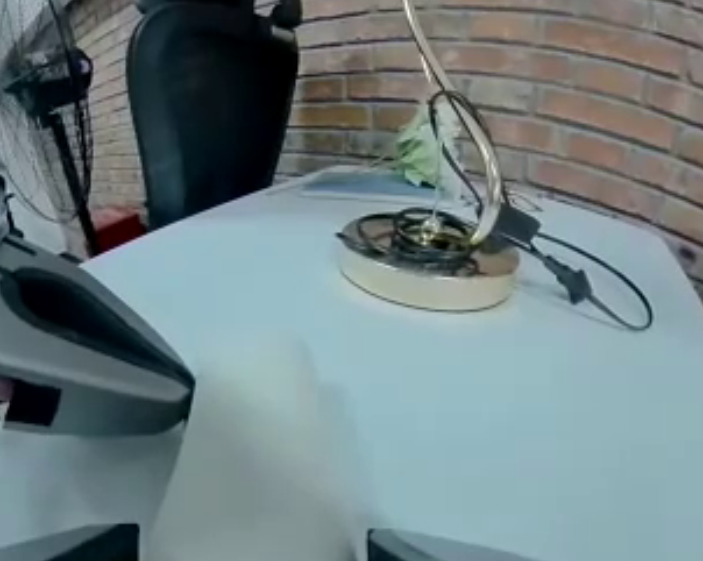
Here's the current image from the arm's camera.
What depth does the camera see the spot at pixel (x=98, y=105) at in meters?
Relative to the camera, the spot at pixel (x=98, y=105) sits at a depth of 1.205 meters.
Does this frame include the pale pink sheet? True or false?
false
